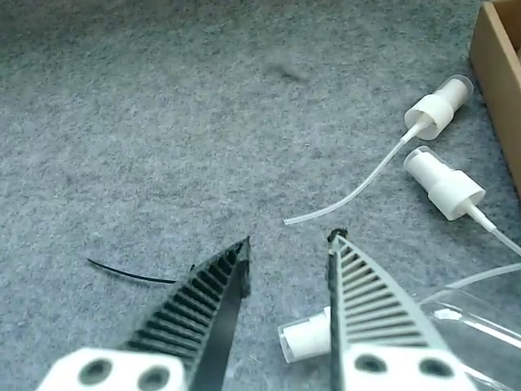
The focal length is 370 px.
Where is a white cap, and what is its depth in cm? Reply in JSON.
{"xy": [440, 105], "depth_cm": 21.6}
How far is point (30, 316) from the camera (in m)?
0.230
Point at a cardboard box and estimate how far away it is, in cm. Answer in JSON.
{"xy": [496, 38], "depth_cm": 20.5}
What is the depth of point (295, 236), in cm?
21.8
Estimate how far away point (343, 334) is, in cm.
8.7
